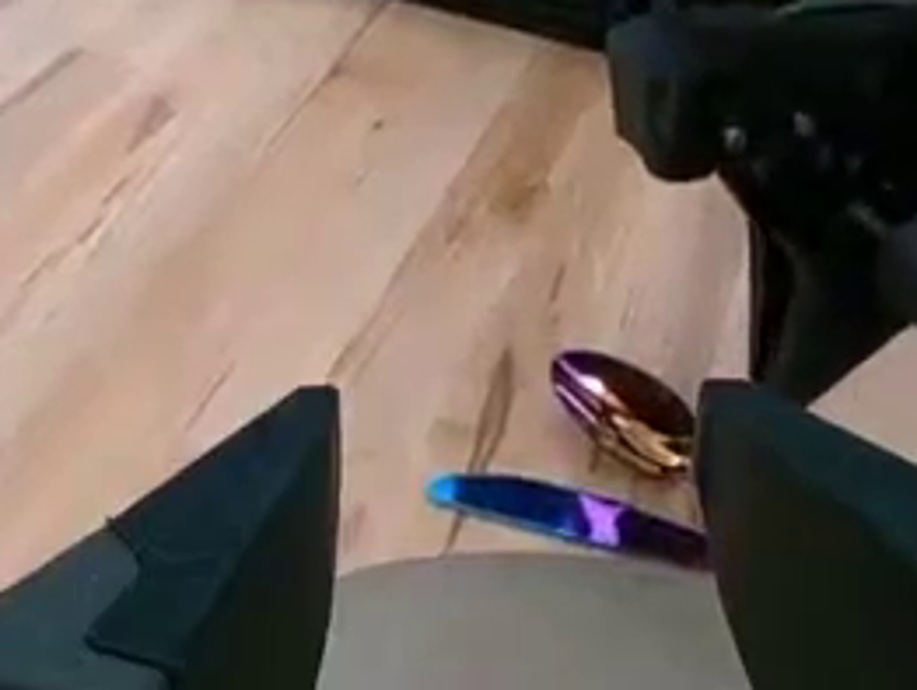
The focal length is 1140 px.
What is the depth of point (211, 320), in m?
0.452
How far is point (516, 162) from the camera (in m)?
0.540
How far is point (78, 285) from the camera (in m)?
0.461
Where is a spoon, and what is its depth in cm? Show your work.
Pixel: (638, 422)
Endpoints: (600, 448), (645, 372)
Apparent size = √((645 - 600)² + (448 - 372)²) = 88 px
Physical size ≈ 3.4 cm
Depth = focal length × physical size / apparent size = 1140 × 3.4 / 88 = 44.0 cm
